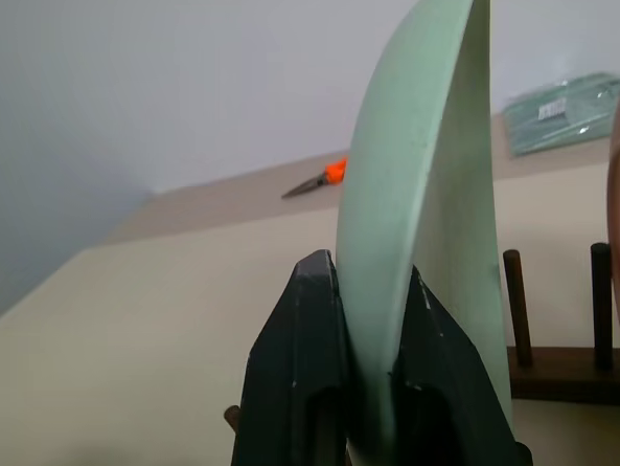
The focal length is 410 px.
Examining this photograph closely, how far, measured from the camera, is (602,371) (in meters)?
0.195

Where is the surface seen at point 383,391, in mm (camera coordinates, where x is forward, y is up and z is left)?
(61, -24, -11)

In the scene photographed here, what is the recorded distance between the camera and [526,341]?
0.675 ft

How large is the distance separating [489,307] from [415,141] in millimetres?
141

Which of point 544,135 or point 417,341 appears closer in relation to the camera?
point 417,341

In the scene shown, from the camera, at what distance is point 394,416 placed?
6.0 cm

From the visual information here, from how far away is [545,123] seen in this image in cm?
43.8

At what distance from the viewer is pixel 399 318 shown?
6.1cm

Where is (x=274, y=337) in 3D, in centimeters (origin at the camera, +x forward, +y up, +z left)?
(6.3, -1.6, 0.5)

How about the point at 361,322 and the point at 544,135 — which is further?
the point at 544,135

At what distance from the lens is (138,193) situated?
0.837m

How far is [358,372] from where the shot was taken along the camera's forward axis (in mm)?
64

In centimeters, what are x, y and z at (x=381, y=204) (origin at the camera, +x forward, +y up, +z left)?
(6.3, 0.4, -1.1)

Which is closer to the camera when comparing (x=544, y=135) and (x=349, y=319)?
(x=349, y=319)

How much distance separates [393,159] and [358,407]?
39mm

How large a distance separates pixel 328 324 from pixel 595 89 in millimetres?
515

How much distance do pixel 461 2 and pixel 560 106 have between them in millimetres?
464

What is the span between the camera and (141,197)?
2.758 feet

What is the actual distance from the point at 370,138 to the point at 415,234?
0.019 m

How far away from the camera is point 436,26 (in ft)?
0.226

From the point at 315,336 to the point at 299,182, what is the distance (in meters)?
0.543
